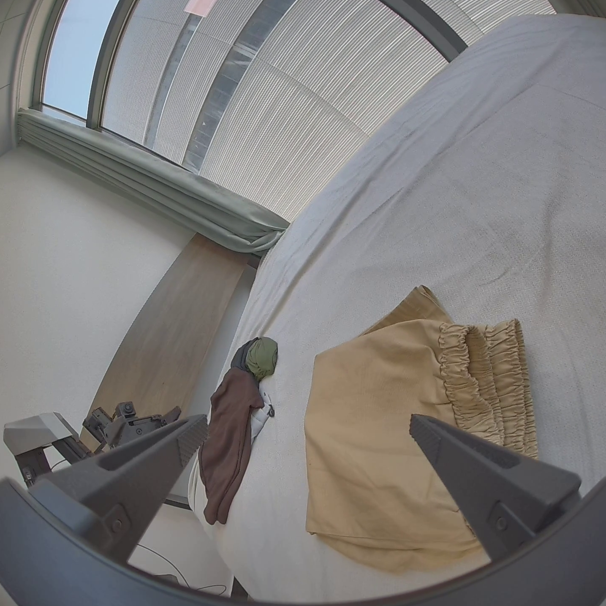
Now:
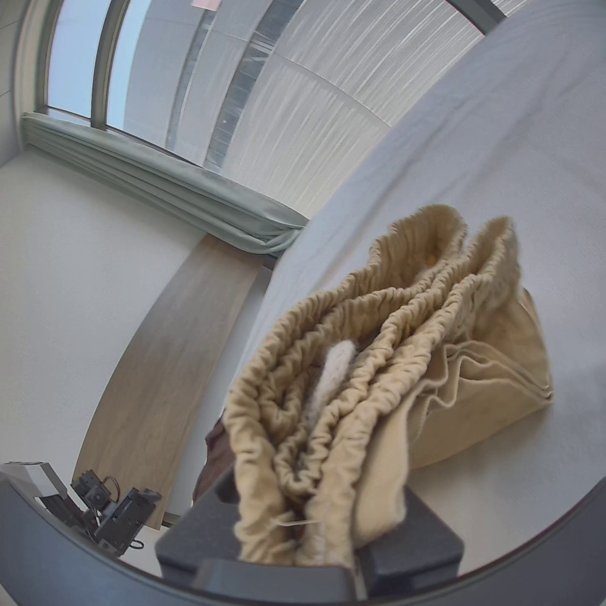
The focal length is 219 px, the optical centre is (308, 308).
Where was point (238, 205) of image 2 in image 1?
[227, 208]
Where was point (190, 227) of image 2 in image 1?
[180, 227]
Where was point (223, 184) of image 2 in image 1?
[213, 188]
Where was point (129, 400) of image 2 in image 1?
[129, 383]
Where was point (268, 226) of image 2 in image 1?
[253, 227]
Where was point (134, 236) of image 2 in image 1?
[128, 234]
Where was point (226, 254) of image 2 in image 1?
[214, 252]
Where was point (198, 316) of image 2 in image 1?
[190, 307]
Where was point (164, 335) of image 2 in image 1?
[160, 323]
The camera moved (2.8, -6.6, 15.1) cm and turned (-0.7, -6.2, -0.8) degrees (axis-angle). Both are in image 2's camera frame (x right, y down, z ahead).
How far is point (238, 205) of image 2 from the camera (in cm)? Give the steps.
Match in image 1: (227, 208)
Lens distortion: too large to triangulate
Depth by eye ≈ 105.6 cm
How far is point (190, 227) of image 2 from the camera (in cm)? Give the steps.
Match in image 1: (180, 227)
Lens distortion: too large to triangulate
Depth by eye ≈ 119.6 cm
